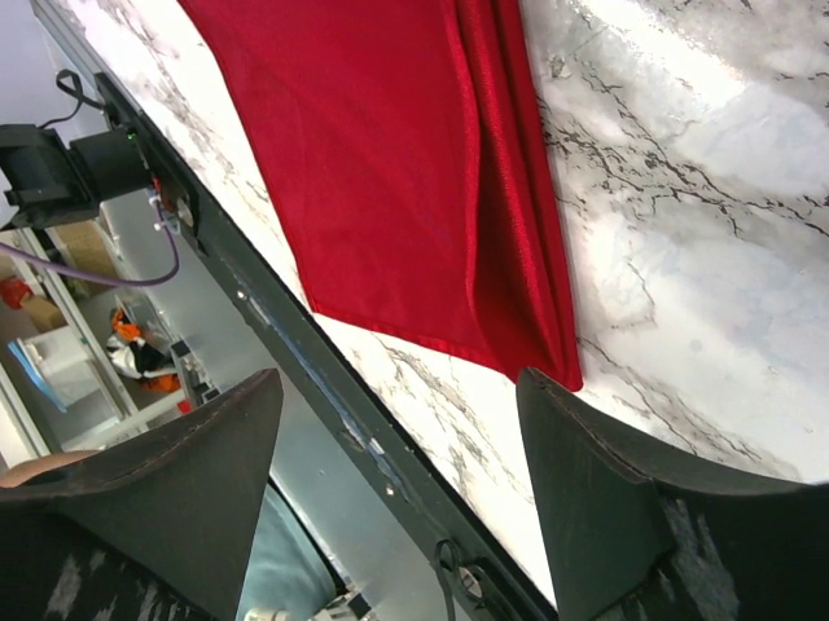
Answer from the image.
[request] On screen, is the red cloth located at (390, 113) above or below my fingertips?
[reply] Above
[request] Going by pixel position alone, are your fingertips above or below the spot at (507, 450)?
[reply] Above
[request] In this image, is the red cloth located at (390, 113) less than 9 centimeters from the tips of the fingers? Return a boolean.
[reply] False
